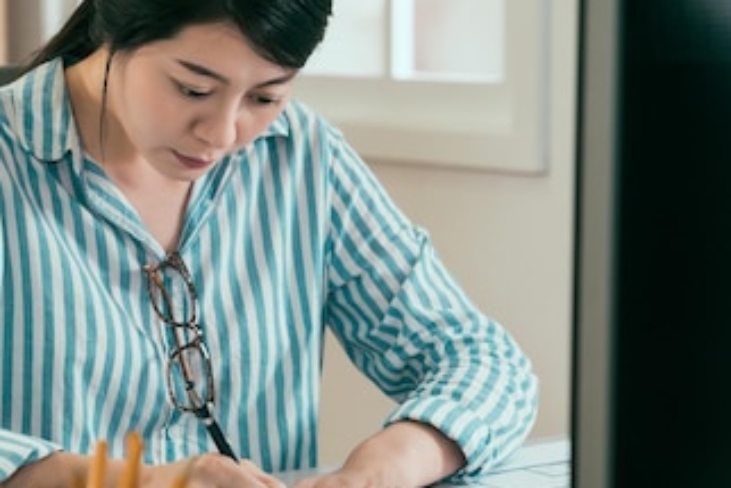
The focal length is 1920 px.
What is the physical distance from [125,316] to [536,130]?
99 centimetres

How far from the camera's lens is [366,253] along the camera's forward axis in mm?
1868

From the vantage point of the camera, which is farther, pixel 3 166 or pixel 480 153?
pixel 480 153

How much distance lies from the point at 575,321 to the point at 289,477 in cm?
75

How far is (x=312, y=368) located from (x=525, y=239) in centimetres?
82

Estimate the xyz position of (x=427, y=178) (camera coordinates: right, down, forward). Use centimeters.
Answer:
(9, -10, 279)

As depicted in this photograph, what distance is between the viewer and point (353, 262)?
6.14ft

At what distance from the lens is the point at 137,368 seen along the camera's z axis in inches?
67.3

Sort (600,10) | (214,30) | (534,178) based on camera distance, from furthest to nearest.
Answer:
1. (534,178)
2. (214,30)
3. (600,10)

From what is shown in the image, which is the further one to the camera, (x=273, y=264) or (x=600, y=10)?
(x=273, y=264)

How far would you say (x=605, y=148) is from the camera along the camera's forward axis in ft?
2.98

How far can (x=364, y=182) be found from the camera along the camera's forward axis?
6.20ft

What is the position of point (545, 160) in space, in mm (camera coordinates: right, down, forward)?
(240, -112, 2583)

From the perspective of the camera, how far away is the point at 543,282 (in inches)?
102

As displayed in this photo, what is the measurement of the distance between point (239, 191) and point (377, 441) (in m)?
0.35

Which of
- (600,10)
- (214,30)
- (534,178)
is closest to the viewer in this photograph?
(600,10)

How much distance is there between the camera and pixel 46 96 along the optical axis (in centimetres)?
173

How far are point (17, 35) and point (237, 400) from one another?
203 centimetres

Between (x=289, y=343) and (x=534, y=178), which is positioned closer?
(x=289, y=343)

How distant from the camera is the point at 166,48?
163 cm

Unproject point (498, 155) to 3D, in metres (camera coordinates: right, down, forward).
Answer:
(0.18, -0.12, 2.64)

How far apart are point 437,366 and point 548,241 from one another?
2.62 feet

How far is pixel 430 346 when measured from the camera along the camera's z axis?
183 centimetres
